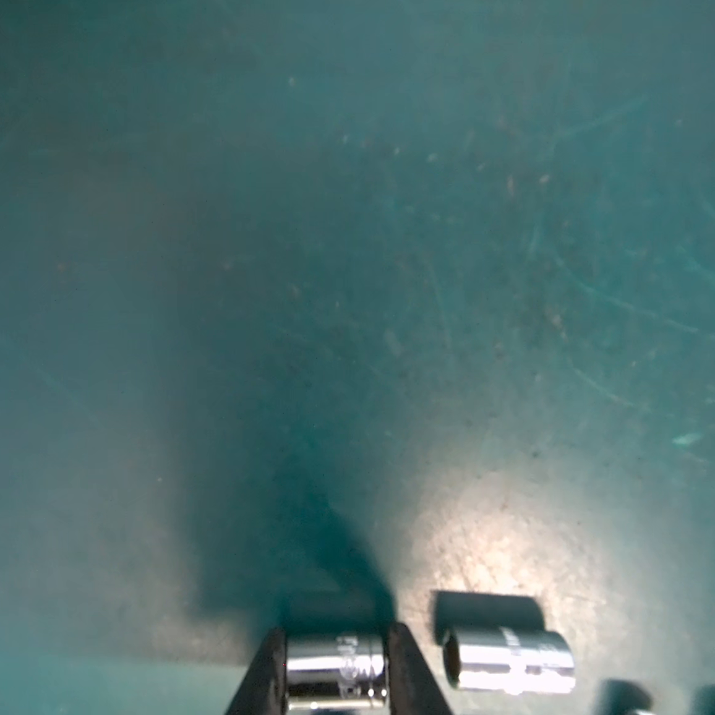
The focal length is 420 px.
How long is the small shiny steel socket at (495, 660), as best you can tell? 2.9 cm
